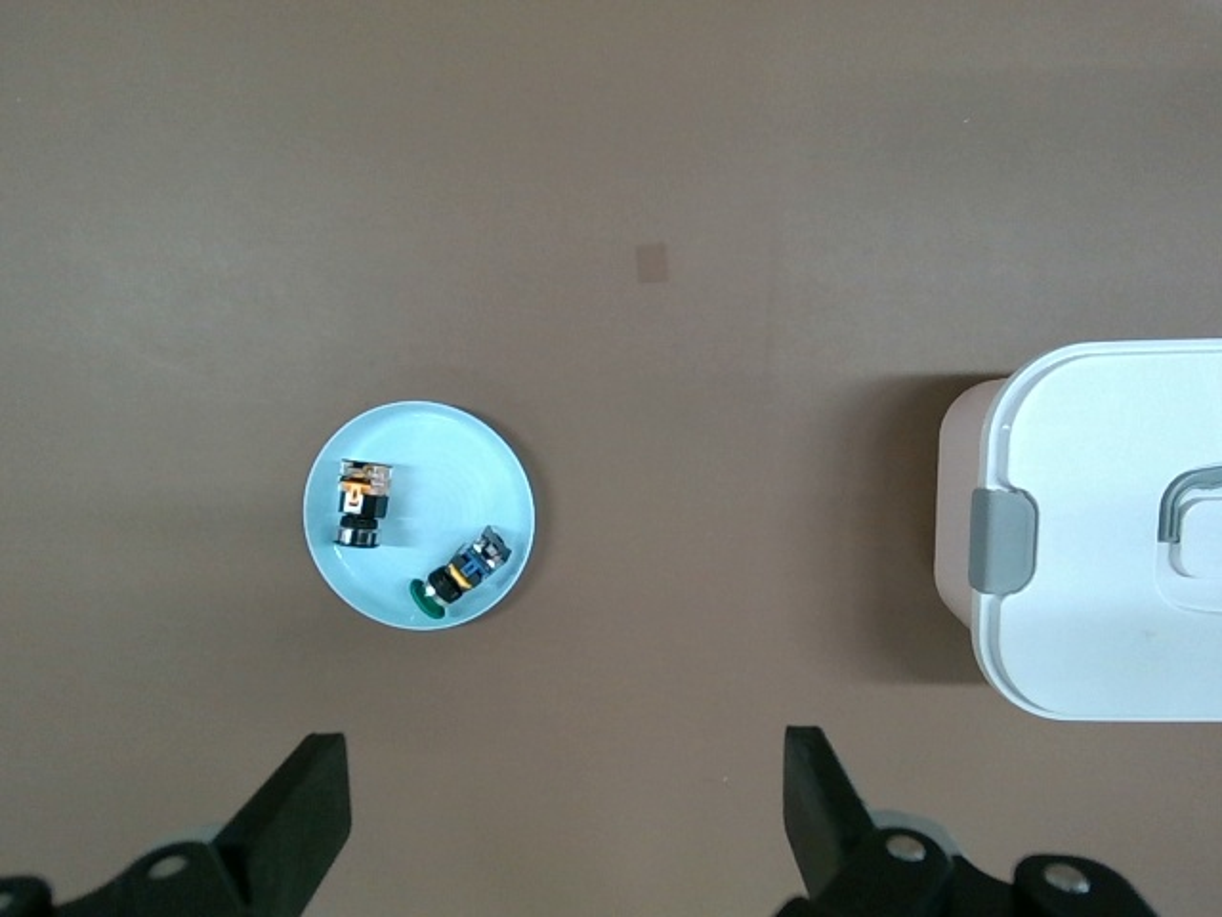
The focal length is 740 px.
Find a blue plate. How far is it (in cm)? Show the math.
Location: (461, 482)
Edge pixels: (304, 515), (533, 515)
Apparent size = 533 − 304 = 229 px
Real size ≈ 18.5 cm
Depth = focal length × real size / apparent size = 740 × 18.5 / 229 = 59.8 cm
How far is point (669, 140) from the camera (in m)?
0.569
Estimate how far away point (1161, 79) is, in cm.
55.9
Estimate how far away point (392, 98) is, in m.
0.568
